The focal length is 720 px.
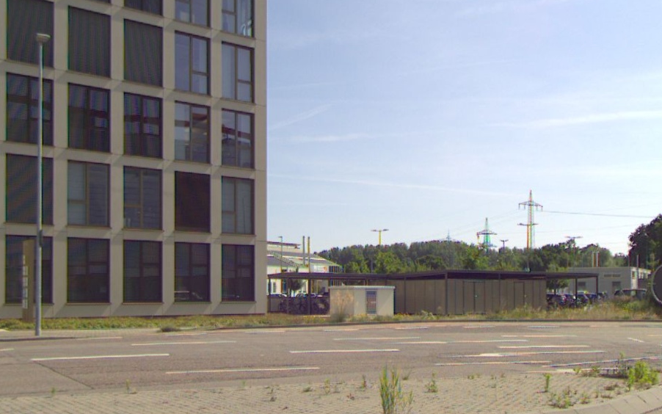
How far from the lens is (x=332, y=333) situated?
803 inches

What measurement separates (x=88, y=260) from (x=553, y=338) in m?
23.4

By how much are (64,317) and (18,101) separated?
10466 millimetres

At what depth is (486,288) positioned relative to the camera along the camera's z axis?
46.9 m

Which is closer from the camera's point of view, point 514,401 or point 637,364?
point 514,401

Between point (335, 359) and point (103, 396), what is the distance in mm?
6687

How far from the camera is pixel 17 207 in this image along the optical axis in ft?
108

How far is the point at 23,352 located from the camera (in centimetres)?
1473

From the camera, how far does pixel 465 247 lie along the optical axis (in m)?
69.3

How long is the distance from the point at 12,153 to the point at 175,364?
23.9 m

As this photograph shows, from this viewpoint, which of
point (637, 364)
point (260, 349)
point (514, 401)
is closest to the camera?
point (514, 401)

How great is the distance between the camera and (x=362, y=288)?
4234 centimetres

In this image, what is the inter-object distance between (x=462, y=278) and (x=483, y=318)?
17.7 metres

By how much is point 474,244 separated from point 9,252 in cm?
4666

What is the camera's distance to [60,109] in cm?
3435

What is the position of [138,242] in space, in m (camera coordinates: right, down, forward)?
(-9.70, 1.76, 36.25)

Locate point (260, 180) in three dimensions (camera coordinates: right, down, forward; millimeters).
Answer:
(-3929, -1377, 40577)

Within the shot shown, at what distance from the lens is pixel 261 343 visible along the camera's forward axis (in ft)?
56.2

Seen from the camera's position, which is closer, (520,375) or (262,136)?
(520,375)

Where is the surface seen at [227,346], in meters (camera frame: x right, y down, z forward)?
(-2.36, 3.06, 16.20)

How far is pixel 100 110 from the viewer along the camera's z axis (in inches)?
1404

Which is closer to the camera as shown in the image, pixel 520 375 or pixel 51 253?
pixel 520 375

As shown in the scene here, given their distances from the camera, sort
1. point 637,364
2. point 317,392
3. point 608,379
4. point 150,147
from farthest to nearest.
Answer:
point 150,147 → point 637,364 → point 608,379 → point 317,392
